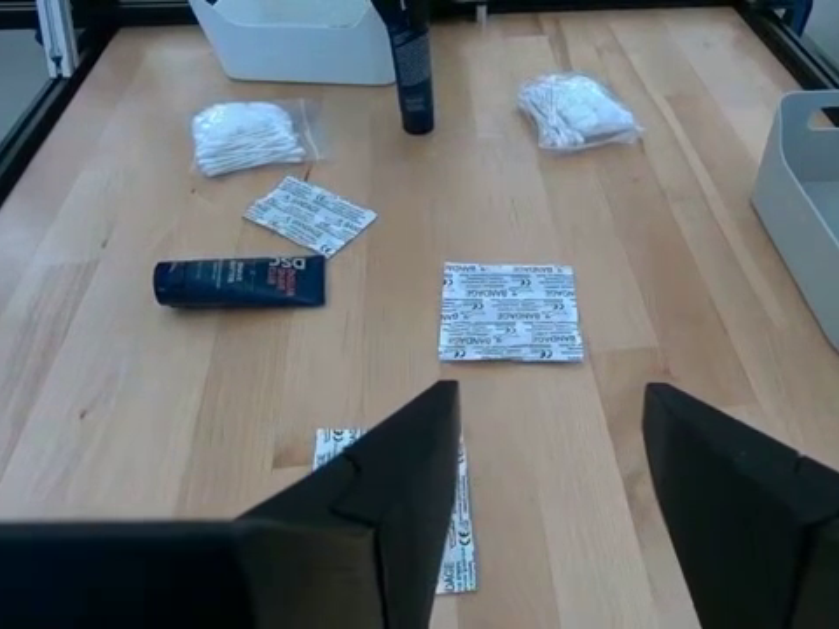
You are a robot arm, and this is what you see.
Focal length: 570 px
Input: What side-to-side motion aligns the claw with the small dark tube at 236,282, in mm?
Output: left: 183
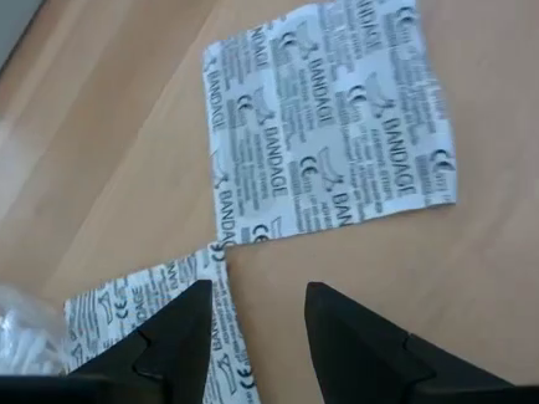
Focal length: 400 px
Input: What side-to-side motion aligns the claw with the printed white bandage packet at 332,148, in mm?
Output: right: 30
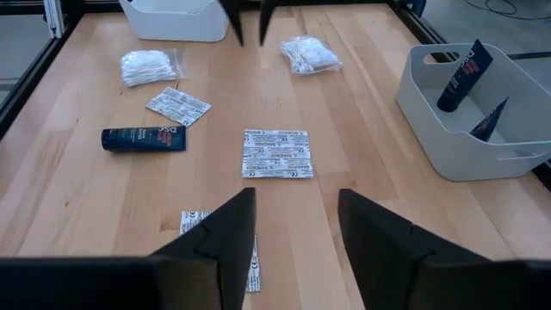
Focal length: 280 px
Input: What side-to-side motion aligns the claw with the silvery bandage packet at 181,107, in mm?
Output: left: 154
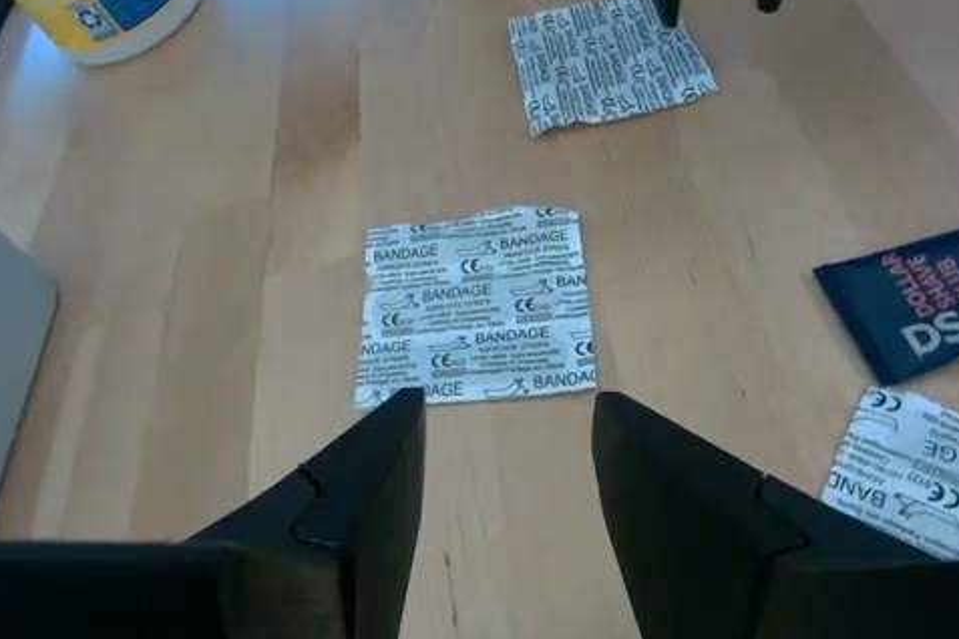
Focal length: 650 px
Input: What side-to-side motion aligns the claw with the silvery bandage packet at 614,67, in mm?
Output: right: 67
